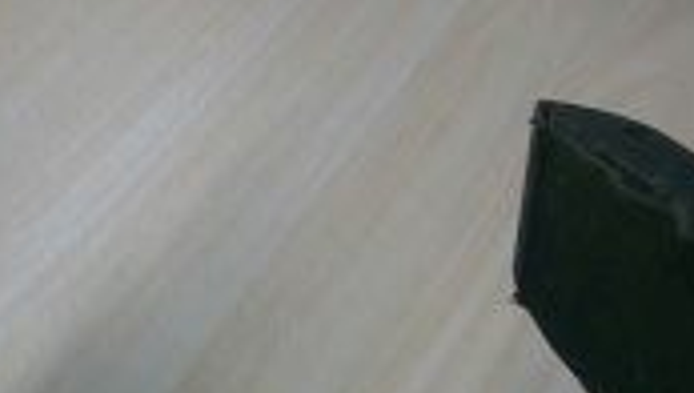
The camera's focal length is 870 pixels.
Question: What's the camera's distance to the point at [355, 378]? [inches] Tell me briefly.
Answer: Maybe 6.0 inches.

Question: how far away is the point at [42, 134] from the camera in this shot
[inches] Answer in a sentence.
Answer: I'd say 6.1 inches.

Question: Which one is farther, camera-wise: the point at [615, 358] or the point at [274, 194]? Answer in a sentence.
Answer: The point at [274, 194] lies farther out.

